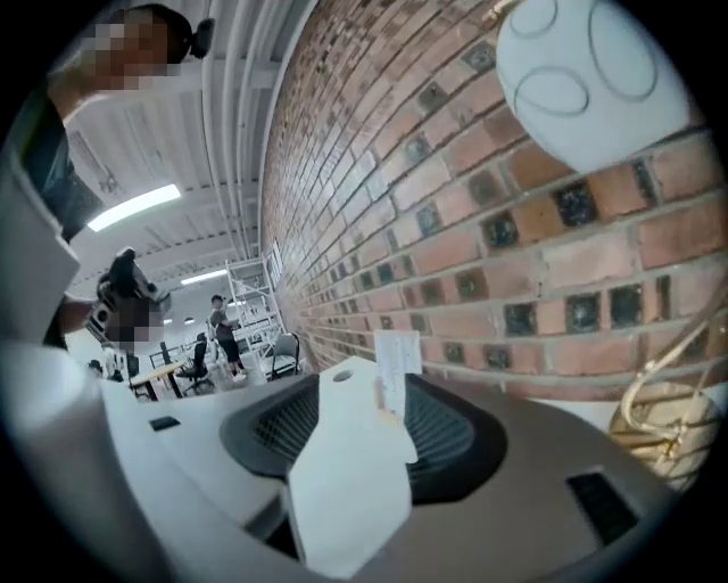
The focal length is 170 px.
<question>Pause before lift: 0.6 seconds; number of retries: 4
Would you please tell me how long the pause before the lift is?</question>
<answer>The pause before the lift is 0.6 seconds.</answer>
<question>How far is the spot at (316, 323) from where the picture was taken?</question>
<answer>Around 0.958 metres</answer>
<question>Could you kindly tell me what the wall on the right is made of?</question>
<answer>Brick</answer>
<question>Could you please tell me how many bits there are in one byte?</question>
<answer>Eight bits</answer>
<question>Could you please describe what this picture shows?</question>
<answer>A fisheye view shows a grey surface with a black ridged recess and pale flat pieces in front of it, beside a brick wall, with people and furniture in a large room behind.</answer>
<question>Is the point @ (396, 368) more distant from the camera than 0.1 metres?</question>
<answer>Yes</answer>
